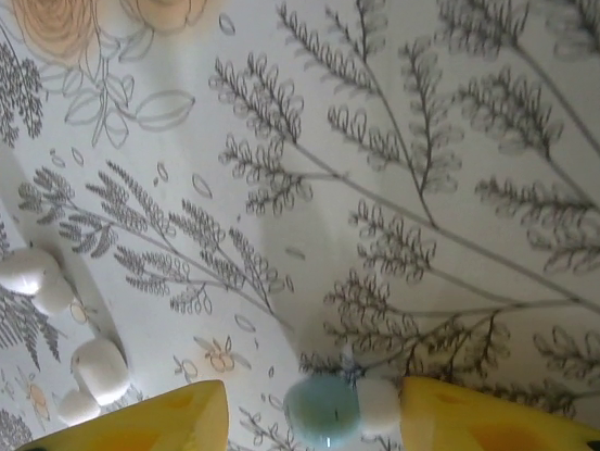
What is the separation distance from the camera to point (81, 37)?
0.113m

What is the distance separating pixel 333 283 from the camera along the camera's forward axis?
94 mm

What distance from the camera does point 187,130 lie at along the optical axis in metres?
0.103

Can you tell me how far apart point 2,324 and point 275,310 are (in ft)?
0.486

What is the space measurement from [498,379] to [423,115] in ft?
0.173

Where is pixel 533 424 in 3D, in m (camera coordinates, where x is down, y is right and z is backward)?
(0.033, 0.038, -0.067)

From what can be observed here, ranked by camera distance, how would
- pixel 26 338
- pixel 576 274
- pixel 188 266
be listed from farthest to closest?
1. pixel 26 338
2. pixel 188 266
3. pixel 576 274

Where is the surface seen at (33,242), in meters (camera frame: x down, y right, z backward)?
(0.006, -0.096, -0.152)

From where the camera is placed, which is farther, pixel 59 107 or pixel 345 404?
pixel 59 107

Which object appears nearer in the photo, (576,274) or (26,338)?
(576,274)

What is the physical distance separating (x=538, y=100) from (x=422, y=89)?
0.019 metres

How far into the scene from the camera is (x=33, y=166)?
140mm

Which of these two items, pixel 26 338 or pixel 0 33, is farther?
pixel 26 338

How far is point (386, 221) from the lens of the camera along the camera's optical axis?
8.4cm

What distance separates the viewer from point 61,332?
16.0 cm

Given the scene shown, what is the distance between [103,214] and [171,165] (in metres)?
0.035

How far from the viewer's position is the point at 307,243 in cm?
9.4

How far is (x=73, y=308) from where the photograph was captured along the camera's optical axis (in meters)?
0.151

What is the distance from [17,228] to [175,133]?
91mm

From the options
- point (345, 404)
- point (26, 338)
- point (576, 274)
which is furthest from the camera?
point (26, 338)

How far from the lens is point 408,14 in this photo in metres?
0.072

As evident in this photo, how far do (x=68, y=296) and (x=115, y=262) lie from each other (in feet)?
0.094

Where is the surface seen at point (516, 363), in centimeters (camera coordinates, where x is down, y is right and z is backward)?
(2.6, 4.1, -7.8)
